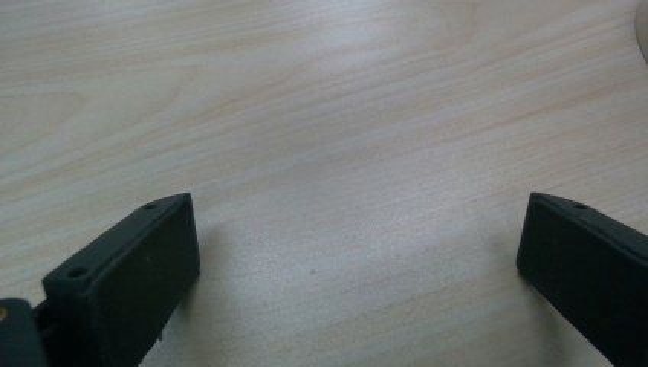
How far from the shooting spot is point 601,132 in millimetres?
141

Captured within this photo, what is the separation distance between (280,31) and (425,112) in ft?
0.28

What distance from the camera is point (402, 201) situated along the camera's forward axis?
12.8 cm

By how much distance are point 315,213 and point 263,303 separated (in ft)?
0.12

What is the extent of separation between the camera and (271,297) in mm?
113

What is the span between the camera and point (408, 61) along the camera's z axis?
160 millimetres

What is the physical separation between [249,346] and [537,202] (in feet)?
0.31

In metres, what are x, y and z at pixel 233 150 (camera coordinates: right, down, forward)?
(-0.037, -0.013, 0.136)

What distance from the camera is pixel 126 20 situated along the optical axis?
171 millimetres

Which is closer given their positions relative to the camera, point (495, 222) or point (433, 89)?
point (495, 222)

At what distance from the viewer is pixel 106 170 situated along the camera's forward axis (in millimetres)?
134

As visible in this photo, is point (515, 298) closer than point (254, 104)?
Yes

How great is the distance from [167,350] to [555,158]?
15.7cm

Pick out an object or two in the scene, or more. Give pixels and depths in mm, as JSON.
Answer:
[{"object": "worktop", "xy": [321, 138], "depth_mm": 140}]

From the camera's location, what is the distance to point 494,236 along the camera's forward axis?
12.2cm

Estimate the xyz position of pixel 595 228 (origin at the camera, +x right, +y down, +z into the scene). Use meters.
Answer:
(0.060, 0.010, 0.072)

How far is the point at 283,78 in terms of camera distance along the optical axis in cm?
15.5

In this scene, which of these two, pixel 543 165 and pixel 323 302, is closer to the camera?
pixel 323 302
